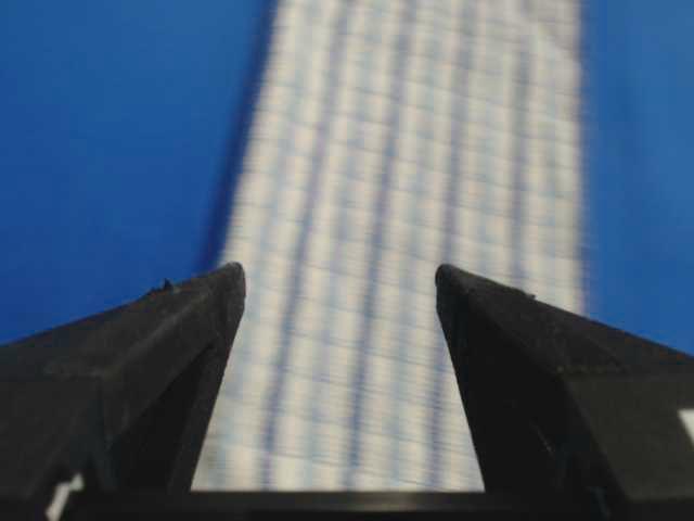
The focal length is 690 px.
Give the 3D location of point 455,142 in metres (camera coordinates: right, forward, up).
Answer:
(0.050, 0.285, 0.047)

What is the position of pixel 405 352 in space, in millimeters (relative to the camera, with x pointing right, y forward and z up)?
(25, 248, -34)

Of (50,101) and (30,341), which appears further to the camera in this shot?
(50,101)

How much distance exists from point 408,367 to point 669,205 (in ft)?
0.462

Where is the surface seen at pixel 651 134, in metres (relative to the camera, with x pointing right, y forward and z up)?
(0.142, 0.308, 0.055)

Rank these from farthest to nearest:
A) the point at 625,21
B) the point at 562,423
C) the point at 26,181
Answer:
the point at 625,21 → the point at 26,181 → the point at 562,423

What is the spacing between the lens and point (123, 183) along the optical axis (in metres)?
0.252

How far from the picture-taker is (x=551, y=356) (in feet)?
0.331

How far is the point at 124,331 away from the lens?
11.1 centimetres

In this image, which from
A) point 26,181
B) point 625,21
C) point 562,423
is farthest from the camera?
point 625,21

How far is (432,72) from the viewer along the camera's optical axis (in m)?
0.294

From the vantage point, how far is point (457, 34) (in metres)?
0.303

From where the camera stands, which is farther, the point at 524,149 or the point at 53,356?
the point at 524,149

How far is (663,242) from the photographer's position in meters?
0.286

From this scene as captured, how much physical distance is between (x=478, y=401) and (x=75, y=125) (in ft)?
0.624

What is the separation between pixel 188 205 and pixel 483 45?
14.9cm

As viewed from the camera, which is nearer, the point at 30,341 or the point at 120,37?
the point at 30,341

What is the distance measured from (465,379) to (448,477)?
0.106 meters

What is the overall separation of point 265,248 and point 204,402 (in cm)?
12.0

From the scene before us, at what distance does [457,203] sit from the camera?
0.276 m

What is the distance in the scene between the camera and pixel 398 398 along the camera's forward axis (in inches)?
9.50

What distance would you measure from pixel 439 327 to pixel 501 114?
3.93 inches

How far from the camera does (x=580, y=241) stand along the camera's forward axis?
279mm
